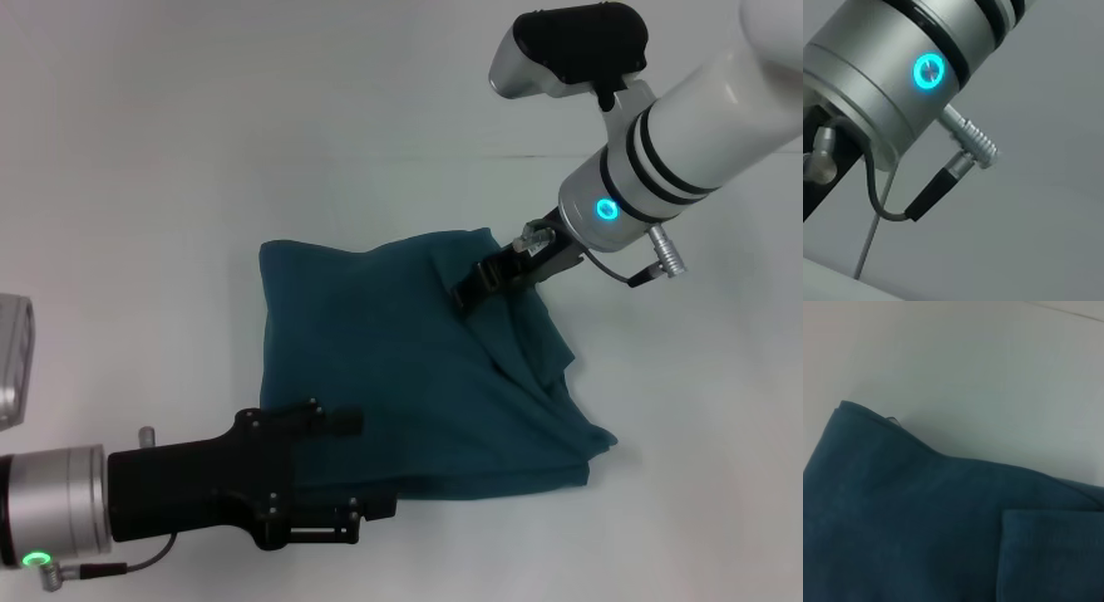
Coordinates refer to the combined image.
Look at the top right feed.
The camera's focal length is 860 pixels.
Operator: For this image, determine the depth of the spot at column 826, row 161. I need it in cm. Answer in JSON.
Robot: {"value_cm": 35.6}
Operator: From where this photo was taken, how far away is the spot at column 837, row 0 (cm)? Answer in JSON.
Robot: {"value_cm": 87.3}
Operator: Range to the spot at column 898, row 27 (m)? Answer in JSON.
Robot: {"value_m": 0.367}
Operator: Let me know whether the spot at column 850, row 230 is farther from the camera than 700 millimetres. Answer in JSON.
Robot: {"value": true}
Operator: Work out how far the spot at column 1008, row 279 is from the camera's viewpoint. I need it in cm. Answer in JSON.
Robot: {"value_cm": 84.9}
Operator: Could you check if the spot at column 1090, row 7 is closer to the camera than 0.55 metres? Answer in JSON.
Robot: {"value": false}
